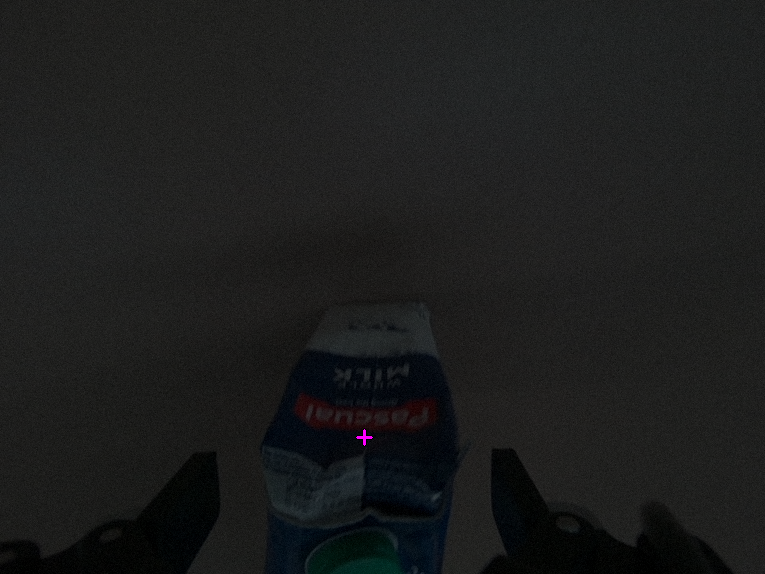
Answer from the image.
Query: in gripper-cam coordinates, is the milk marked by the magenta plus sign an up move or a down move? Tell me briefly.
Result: Should be up.
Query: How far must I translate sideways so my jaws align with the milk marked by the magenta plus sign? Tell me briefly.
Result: 0.4 cm to the right, roughly.
